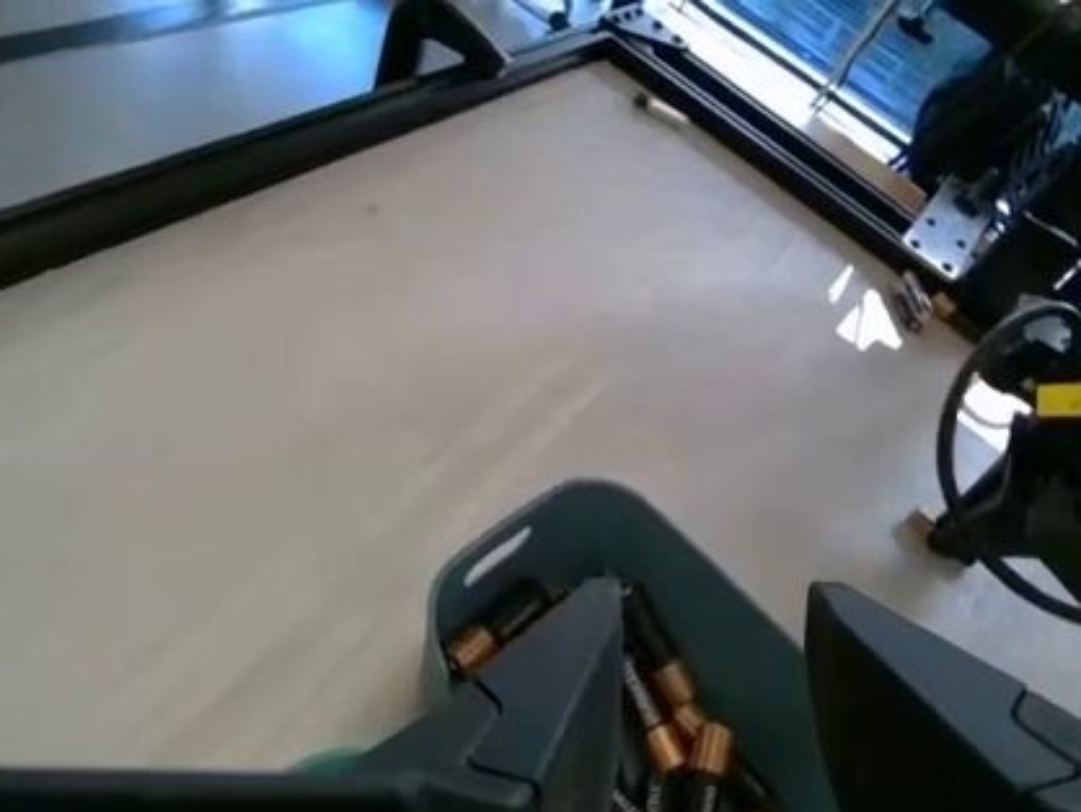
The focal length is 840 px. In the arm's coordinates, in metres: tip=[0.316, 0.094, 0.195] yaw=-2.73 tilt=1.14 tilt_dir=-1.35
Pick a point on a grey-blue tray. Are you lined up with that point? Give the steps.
Grey-blue tray: at (668, 774)
Spot straight below the gripper: below the image
Offset right in the image ≈ 0.084 m
Offset up in the image ≈ 0.064 m
Image right, in the arm's axes = (cos(yaw), sin(yaw)) = (cos(-2.73), sin(-2.73)) = (-0.916, -0.400)
Image up, in the arm's axes = (-sin(yaw), cos(yaw)) = (0.400, -0.916)
Move = offset right * image right + offset up * image up = 0.084 * (-0.916, -0.400) + 0.064 * (0.400, -0.916) = (-0.051, -0.092) m
Target = tip + move = (0.316, 0.094) + (-0.051, -0.092) = (0.265, 0.002) m
Distance to move = sqrt((-0.051)^2 + (-0.092)^2) = 0.105 m
Lined up (within 0.02 m)? 0.105 >= 0.02, so no
